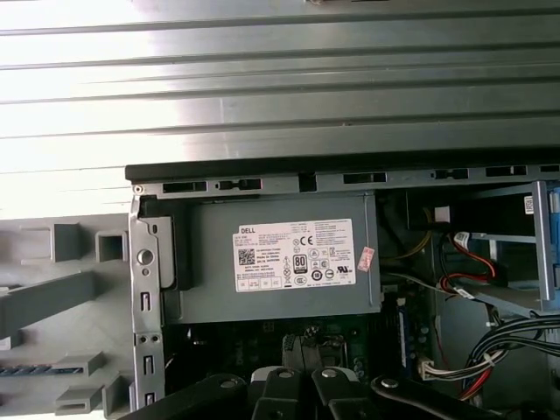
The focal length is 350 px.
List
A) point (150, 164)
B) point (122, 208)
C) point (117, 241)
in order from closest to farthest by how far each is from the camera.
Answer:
point (150, 164) → point (117, 241) → point (122, 208)

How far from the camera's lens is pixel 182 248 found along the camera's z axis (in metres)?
0.214

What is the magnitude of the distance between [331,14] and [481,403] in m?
0.425

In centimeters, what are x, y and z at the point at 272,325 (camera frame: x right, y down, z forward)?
(-0.6, 11.4, 35.8)

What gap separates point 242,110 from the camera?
1.259ft

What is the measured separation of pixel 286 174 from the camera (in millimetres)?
215

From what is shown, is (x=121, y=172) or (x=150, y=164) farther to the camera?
(x=121, y=172)

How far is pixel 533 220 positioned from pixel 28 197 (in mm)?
471

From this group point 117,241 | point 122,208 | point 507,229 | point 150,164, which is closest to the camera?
point 150,164

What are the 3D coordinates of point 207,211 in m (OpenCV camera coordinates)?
(-0.045, -0.002, 0.222)

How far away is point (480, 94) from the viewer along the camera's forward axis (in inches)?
15.31

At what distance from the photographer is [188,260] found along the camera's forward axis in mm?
218

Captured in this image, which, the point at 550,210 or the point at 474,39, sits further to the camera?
the point at 474,39

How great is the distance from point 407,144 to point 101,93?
345 mm

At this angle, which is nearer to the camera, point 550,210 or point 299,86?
point 550,210

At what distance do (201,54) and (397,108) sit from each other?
22.7cm

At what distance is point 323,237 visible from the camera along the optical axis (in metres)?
0.224

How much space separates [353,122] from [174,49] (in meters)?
0.216

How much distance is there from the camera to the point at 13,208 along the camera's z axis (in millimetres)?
375

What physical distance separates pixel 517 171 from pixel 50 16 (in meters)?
0.479

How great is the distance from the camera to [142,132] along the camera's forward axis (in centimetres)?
38.1

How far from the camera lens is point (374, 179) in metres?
0.217

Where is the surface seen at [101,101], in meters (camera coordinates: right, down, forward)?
(-0.197, -0.126, 0.381)
